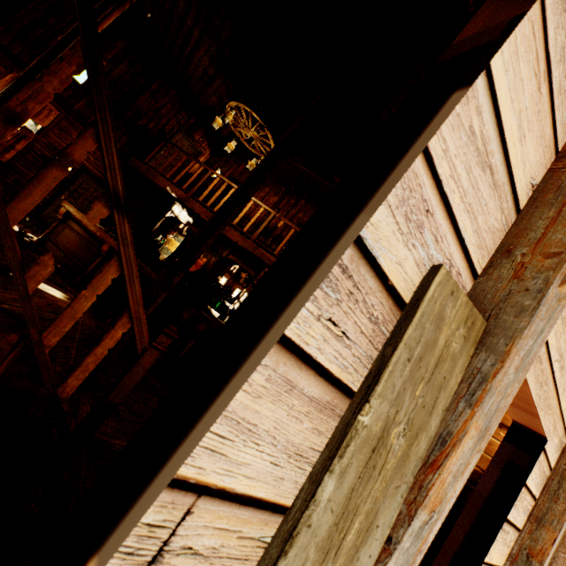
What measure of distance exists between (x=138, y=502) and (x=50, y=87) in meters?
1.86

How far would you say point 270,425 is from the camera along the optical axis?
0.56 meters

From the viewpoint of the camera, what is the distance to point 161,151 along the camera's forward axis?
979 cm

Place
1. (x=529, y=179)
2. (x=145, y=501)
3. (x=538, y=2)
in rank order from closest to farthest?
(x=145, y=501)
(x=538, y=2)
(x=529, y=179)

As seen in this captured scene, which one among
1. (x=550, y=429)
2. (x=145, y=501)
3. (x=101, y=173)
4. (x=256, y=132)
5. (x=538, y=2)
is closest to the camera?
(x=145, y=501)

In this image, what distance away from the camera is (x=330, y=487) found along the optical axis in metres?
0.54

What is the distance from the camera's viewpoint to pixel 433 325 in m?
0.68

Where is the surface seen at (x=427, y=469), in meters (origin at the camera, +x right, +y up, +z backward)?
(0.34, -0.43, -0.66)

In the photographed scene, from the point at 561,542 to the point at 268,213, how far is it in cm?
925

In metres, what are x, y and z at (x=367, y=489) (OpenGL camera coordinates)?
(0.17, -0.42, -0.58)

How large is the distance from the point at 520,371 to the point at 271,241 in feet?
29.6

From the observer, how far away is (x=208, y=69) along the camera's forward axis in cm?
767

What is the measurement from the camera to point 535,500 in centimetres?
213

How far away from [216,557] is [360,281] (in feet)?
2.08

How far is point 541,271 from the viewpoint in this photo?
2.50 ft

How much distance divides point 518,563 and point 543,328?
8.04 ft

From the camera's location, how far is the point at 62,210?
5898 mm

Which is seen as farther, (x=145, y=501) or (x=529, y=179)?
(x=529, y=179)

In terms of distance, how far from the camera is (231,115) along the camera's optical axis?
550cm

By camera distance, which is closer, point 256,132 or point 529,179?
point 529,179

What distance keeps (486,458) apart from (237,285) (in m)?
6.02

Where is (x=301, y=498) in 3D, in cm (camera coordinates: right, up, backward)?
(3, -41, -54)

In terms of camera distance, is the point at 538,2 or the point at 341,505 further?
the point at 538,2
